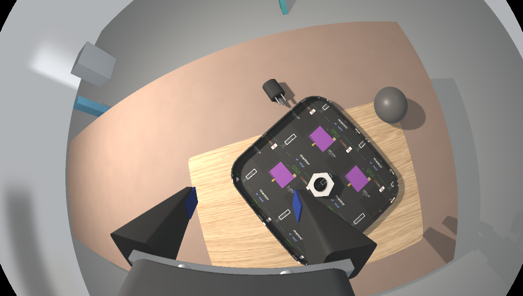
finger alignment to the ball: 223 mm right / 52 mm up
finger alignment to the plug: 41 mm right / 57 mm up
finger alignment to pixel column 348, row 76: 194 mm right / 95 mm up
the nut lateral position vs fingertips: 124 mm right
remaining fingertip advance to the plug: 247 mm
